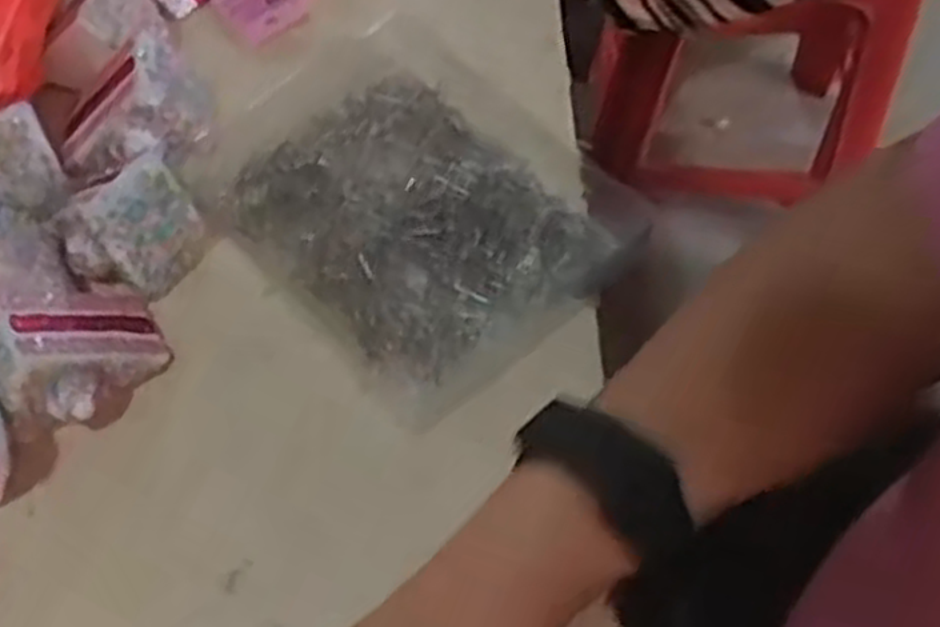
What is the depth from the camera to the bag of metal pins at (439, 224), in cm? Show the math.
Edges: (284, 76), (544, 338)
True size parallel to the image plane ≈ 21.1 cm
Size in the image = sqrt((544 - 284)^2 + (338 - 76)^2) = 369 px
Focal length ≈ 1030 px
Distance from the camera = focal length * true size / size in the image = 1030 * 21.1 / 369 = 58.9 cm
